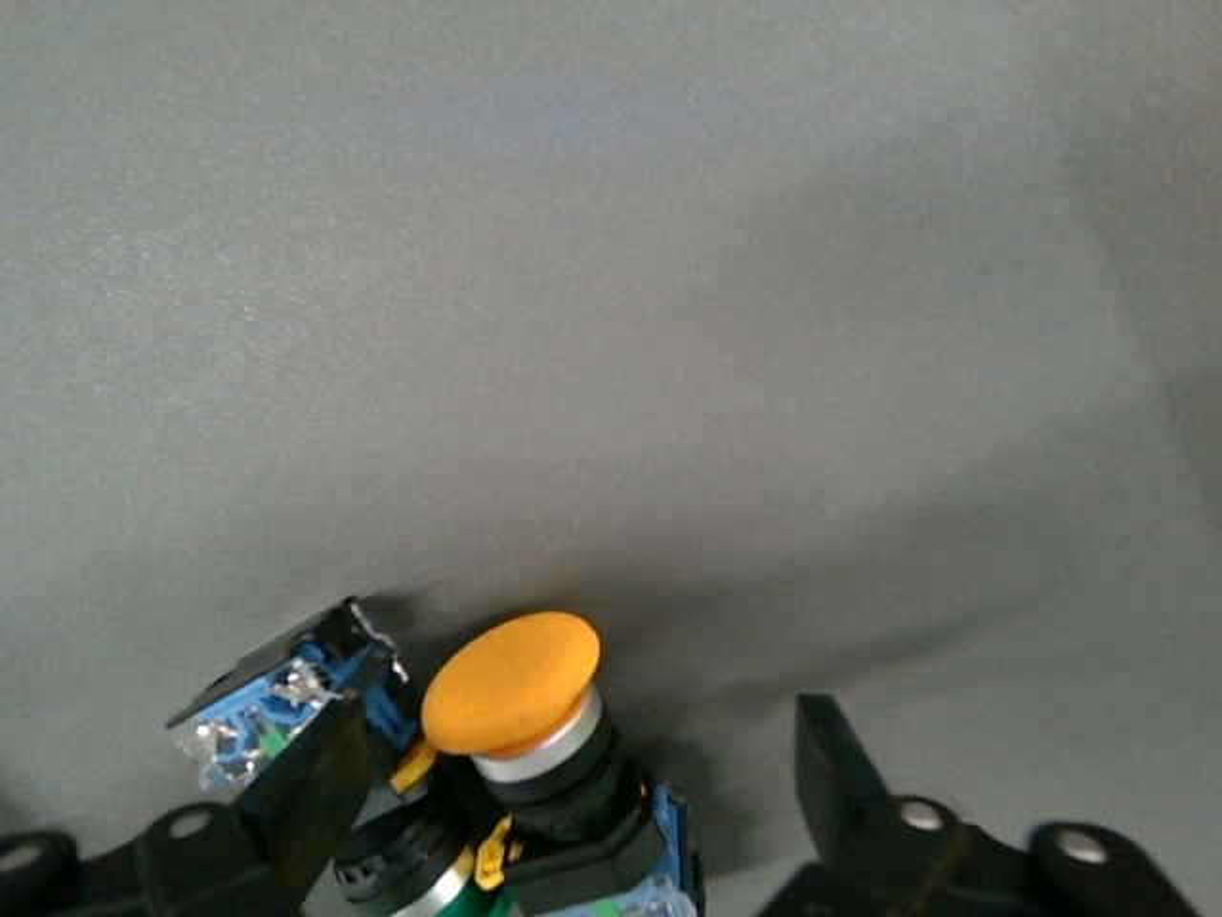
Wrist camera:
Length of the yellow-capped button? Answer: 1.6 in
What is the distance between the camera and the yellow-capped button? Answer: 5.8 in
